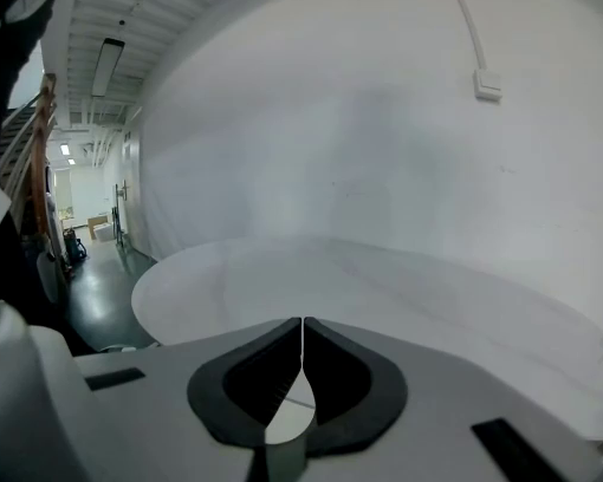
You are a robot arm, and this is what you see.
Camera-to-spot at [432, 129] range?
=> 388 mm, roughly.
Camera-to-spot at [143, 207] range?
=> 1797 mm, roughly.
Camera-to-spot at [421, 238] range?
=> 482 mm, roughly.
Camera-to-spot at [189, 115] range?
=> 929 mm, roughly.
Camera-to-spot at [344, 165] range?
=> 550 mm, roughly.
